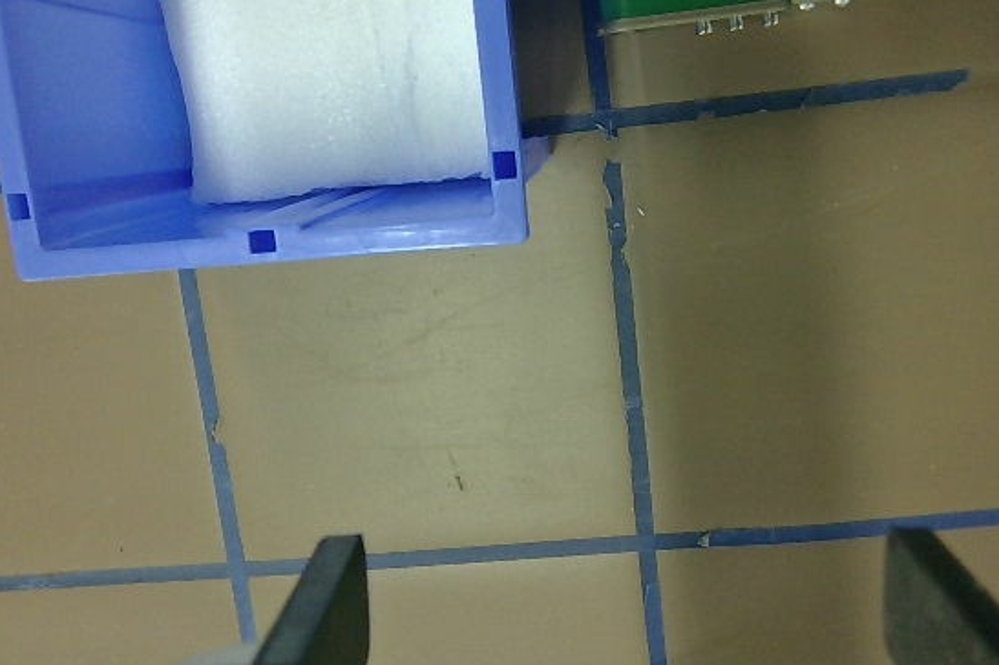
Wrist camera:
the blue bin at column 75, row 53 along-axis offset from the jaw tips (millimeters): 208
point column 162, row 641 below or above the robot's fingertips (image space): below
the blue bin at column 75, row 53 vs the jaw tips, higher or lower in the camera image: higher
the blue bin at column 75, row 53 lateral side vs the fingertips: left
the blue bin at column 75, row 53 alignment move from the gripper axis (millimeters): left by 215; up by 116
